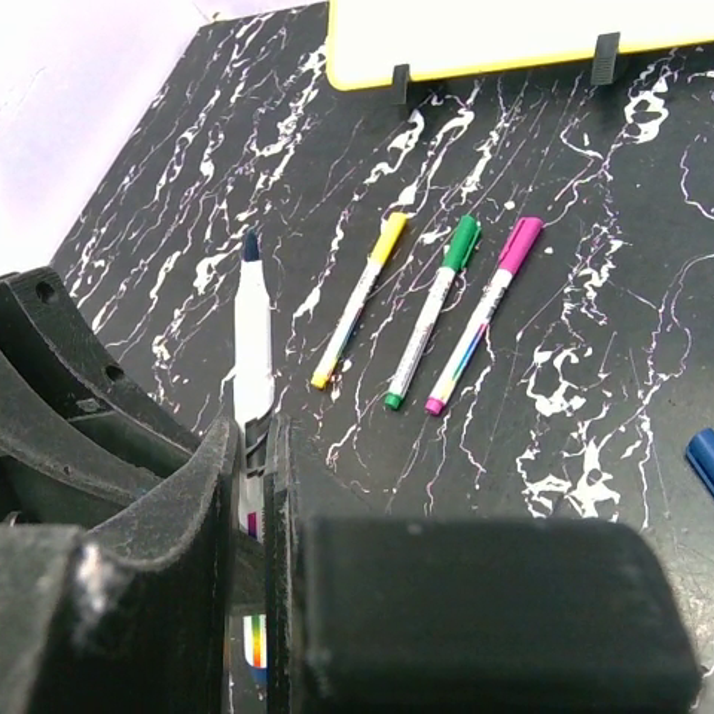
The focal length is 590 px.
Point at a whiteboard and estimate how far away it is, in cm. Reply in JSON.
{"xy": [446, 37], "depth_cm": 43.5}
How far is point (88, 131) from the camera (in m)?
0.709
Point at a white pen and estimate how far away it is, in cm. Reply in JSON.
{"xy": [466, 231], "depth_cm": 38.7}
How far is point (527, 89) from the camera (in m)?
0.429
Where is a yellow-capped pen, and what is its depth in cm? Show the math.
Pixel: (394, 223)
Endpoints: (315, 387), (400, 213)
Span in pixels = √((400 - 315)² + (387 - 213)²) = 194 px
Real span ≈ 14.1 cm
Distance from the camera = focal length · real span / span in pixels = 590 · 14.1 / 194 = 42.9 cm
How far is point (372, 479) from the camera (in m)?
0.351
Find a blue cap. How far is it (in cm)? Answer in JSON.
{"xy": [708, 454], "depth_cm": 26.3}
